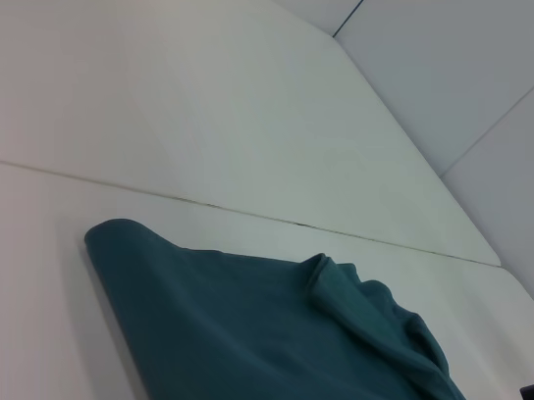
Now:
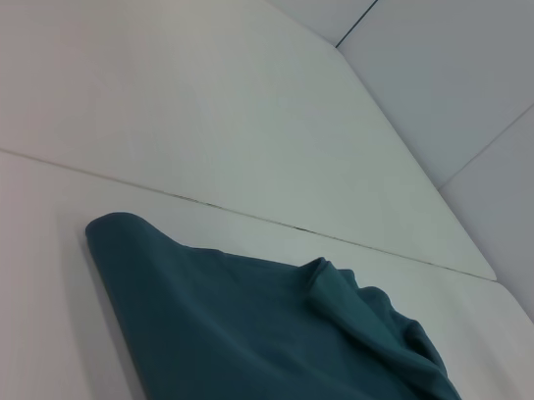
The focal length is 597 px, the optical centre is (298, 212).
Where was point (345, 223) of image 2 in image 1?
[345, 215]
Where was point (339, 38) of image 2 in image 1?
[336, 28]
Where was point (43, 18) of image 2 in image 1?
[36, 25]
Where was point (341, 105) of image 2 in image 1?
[339, 96]
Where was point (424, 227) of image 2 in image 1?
[426, 216]
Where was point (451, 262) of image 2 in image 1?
[454, 249]
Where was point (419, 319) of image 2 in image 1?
[420, 310]
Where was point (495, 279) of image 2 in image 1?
[499, 265]
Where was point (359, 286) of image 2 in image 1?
[361, 280]
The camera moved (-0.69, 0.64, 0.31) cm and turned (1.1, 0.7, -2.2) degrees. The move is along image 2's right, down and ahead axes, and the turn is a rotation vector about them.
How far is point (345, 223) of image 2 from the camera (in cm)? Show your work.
Same point in image 1: (345, 215)
Lens distortion: small
With the camera's turn undone = (345, 215) rotated by (-1.1, -0.7, 2.2) degrees = (337, 228)
Parallax in x = 337 - 345 = -8 px, too small to triangulate
Depth ≈ 62.7 cm
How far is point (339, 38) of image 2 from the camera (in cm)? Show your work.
Same point in image 1: (336, 28)
Lens distortion: small
With the camera's turn undone = (336, 28) rotated by (-1.1, -0.7, 2.2) degrees = (335, 42)
Parallax in x = 335 - 339 = -4 px, too small to triangulate
Depth ≈ 115.4 cm
